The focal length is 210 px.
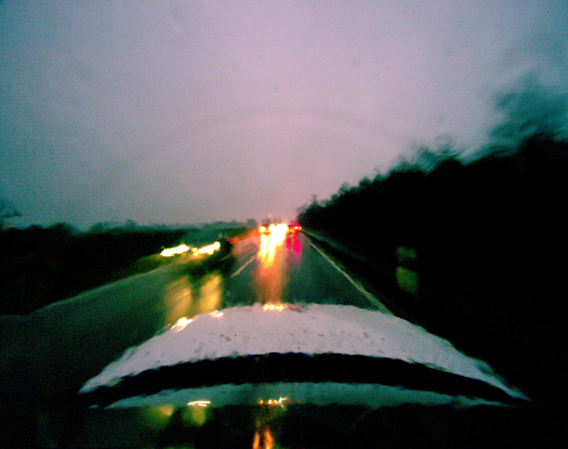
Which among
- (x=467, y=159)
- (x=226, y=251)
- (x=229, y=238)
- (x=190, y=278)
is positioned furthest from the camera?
(x=467, y=159)

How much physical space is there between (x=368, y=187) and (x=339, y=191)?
14.1 meters

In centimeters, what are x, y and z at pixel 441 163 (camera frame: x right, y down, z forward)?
(819, -317, 1131)

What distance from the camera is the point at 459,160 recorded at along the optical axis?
39.2 ft

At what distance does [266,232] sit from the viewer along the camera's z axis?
3741cm

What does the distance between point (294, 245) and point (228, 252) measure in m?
15.4

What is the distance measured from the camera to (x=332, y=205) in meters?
37.2

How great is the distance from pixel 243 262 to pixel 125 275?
4165mm

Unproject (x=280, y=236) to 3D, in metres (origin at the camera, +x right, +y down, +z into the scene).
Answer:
(-0.88, 1.53, 24.76)

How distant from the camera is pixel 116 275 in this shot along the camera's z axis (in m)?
7.60

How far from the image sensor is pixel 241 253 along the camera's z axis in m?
11.5

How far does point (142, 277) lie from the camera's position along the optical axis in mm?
7340

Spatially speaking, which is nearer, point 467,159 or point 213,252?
point 213,252

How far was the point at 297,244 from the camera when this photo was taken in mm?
24865

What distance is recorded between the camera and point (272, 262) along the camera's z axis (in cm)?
856

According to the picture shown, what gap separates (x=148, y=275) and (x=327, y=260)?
22.4 ft

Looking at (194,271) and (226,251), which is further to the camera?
(226,251)

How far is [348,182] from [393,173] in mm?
17896

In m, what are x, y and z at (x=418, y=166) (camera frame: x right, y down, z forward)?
(7.73, -3.33, 12.63)

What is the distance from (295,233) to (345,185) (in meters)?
13.4

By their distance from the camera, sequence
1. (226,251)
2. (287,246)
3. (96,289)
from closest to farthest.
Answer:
(96,289) → (226,251) → (287,246)

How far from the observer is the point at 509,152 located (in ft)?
29.3

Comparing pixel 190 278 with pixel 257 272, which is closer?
pixel 257 272
